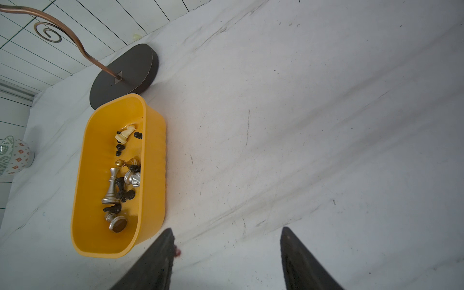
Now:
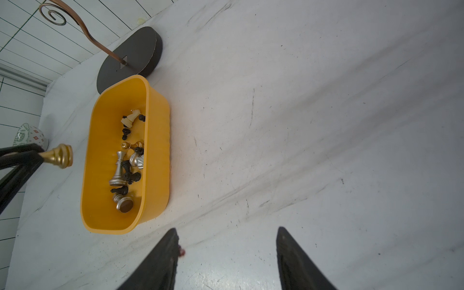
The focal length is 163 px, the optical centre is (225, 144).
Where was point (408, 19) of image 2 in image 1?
[386, 54]
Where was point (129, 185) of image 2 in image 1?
[122, 204]
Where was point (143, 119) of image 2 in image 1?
[139, 137]
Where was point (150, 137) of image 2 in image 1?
[147, 156]
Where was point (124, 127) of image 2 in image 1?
[118, 143]
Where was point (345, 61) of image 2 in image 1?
[333, 89]
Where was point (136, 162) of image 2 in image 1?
[131, 179]
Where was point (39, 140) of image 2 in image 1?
[25, 153]
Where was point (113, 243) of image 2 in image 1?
[104, 265]
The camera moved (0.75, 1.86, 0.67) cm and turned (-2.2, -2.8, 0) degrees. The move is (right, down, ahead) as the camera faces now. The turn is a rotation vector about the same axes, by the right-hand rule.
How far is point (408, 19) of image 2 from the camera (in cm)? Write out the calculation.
In image 1: (386, 54)
Lens distortion: small, but non-square pixels can throw off triangulation
Depth ≈ 18.9 cm
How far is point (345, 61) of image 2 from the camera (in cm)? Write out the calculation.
In image 1: (333, 89)
Lens distortion: small, but non-square pixels can throw off triangulation
Depth ≈ 20.9 cm
